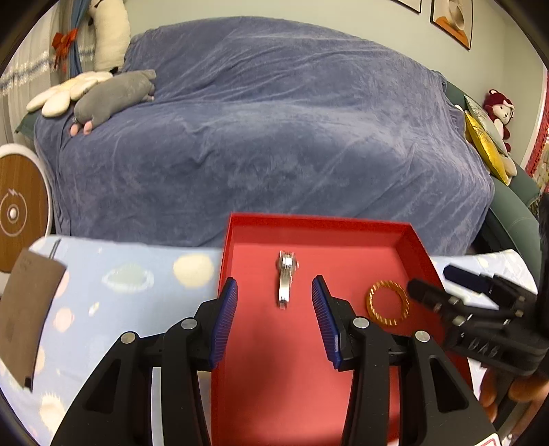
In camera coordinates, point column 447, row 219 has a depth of 70.2 centimeters.
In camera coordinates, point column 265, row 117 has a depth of 60.8 centimeters.
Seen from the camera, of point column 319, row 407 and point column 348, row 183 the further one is point column 348, row 183.
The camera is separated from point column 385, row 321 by 19.8 centimeters.
